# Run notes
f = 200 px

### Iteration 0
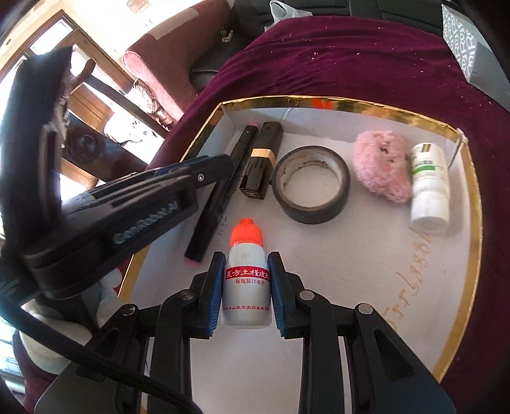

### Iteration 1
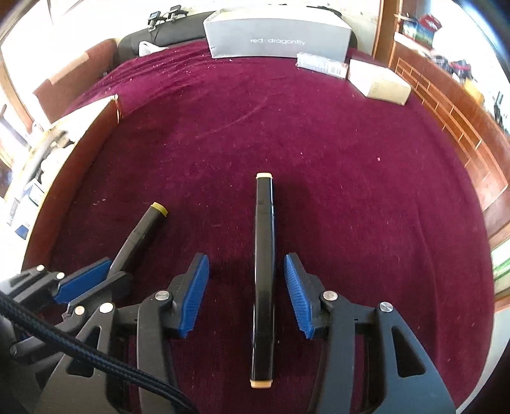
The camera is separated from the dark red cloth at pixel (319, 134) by 19.7cm.
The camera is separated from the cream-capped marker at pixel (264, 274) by 11.6cm.
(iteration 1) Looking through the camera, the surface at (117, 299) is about 10.4cm away.
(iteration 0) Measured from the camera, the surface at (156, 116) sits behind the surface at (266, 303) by 113.1cm.
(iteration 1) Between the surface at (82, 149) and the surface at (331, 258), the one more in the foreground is the surface at (331, 258).
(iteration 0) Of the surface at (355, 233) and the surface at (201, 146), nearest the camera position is the surface at (355, 233).
